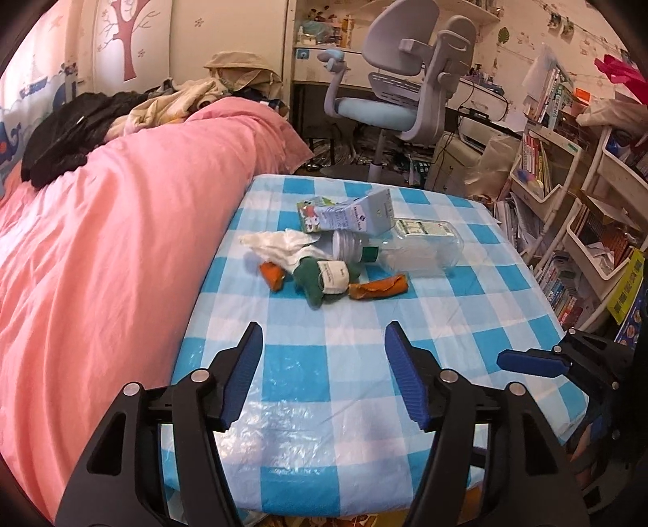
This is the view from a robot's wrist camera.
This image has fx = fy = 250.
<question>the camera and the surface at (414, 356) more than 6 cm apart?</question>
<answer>Yes</answer>
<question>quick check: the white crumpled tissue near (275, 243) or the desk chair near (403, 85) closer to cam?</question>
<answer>white crumpled tissue</answer>
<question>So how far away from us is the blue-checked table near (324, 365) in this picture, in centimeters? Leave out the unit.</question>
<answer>20.8</answer>
